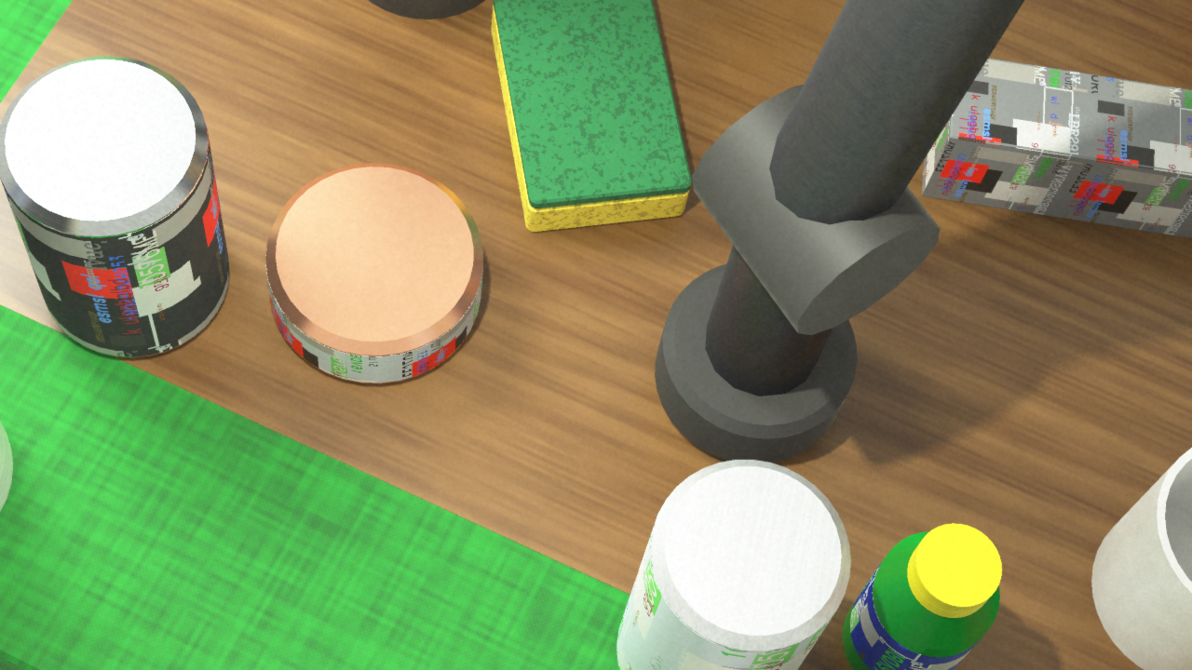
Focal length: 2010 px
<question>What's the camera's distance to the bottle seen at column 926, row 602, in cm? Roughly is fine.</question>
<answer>69 centimetres</answer>
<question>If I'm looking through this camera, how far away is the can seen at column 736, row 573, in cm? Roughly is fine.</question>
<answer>65 centimetres</answer>
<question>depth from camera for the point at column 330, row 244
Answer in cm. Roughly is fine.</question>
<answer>78 centimetres</answer>
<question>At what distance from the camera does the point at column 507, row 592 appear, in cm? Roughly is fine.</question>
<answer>77 centimetres</answer>
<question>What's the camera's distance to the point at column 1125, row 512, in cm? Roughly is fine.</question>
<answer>80 centimetres</answer>
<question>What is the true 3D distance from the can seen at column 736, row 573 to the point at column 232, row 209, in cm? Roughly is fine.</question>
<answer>29 centimetres</answer>
